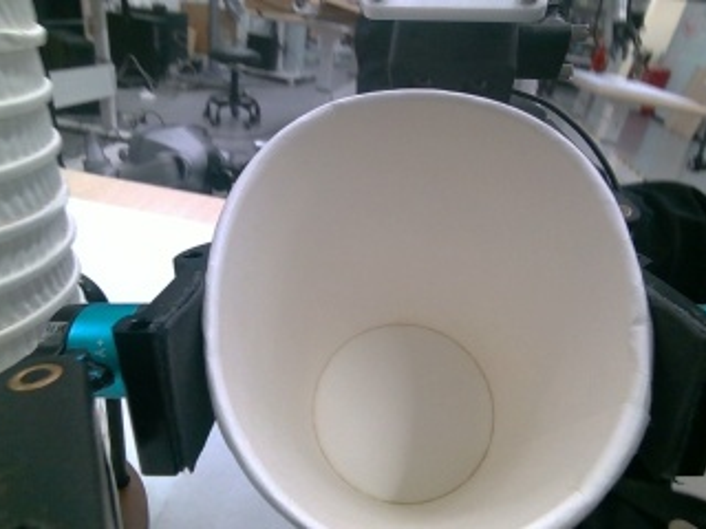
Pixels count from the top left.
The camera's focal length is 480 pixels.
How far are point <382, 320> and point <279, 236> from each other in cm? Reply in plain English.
I get 6.2 centimetres.

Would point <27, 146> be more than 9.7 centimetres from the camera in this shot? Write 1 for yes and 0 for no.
1

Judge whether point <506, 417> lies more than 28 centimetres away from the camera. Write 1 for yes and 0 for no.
0

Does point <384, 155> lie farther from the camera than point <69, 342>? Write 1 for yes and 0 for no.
1

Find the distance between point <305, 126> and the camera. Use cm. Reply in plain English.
That's 9.4 centimetres.

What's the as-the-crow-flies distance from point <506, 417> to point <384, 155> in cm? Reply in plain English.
About 7.6 centimetres.

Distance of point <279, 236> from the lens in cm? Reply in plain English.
Approximately 10.2 centimetres.

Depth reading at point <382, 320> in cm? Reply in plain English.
Estimated at 15.3 centimetres.

